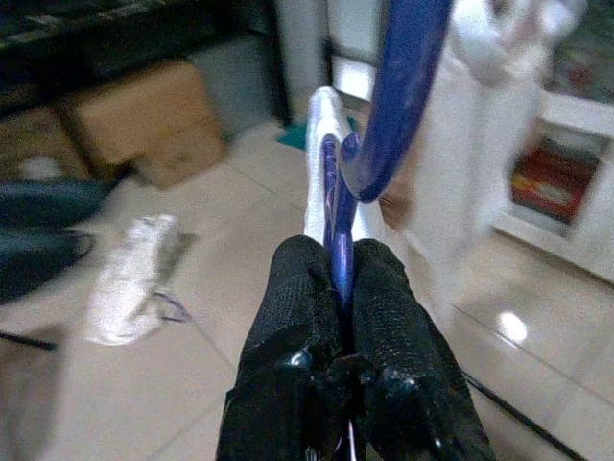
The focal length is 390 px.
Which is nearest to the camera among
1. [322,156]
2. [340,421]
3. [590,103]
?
[340,421]

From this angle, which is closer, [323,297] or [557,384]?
[323,297]

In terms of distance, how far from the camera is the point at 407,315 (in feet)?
0.21

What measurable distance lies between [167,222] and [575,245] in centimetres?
113.5

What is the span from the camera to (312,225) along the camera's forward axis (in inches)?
5.19

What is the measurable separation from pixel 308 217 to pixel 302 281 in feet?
0.21

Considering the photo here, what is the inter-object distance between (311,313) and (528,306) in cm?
109.2

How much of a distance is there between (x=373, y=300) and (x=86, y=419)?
1074mm

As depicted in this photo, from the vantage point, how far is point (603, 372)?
0.85m

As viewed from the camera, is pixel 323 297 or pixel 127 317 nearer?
pixel 323 297

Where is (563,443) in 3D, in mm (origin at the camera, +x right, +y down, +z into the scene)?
(528, 443, 778)

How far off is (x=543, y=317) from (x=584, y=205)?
0.29m

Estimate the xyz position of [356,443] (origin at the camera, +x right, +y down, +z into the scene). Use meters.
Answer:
(0.008, 0.035, 0.062)

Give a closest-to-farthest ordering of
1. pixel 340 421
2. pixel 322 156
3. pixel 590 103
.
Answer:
pixel 340 421 < pixel 322 156 < pixel 590 103

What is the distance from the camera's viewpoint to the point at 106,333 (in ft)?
3.41

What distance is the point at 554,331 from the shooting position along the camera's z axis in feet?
3.03

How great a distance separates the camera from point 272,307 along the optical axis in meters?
0.07

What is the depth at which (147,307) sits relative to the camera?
109.9 cm

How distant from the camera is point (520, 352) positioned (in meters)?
0.90

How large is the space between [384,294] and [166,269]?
1.22m

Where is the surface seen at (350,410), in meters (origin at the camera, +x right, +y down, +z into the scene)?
(0.007, 0.029, 0.061)

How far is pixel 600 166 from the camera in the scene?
864 millimetres

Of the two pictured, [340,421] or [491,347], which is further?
[491,347]
